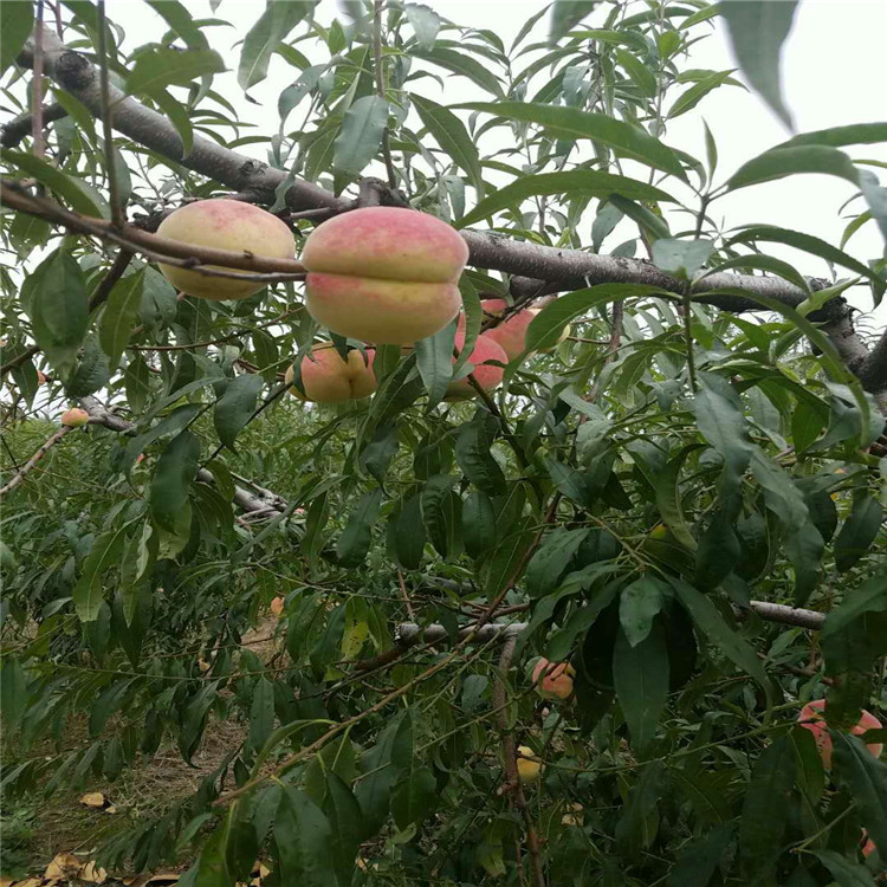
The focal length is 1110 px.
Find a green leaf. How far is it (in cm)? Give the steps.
Location: (590, 130)
Edge pixels: (455, 107), (678, 159)
Span in pixels = sqrt((678 - 455)^2 + (159 - 107)^2) = 229 px
True span ≈ 10.5 cm
Distance from the camera = focal length * true span / span in pixels = 1110 * 10.5 / 229 = 50.9 cm
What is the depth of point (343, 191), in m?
0.707
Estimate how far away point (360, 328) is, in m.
0.601
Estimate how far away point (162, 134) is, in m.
0.695
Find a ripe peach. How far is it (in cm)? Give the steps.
Location: (383, 274)
Edge pixels: (309, 272), (458, 276)
Span in pixels = sqrt((458 - 309)^2 + (276 - 272)^2) = 149 px
True span ≈ 8.0 cm
Distance from the camera = focal length * true span / span in pixels = 1110 * 8.0 / 149 = 59.6 cm
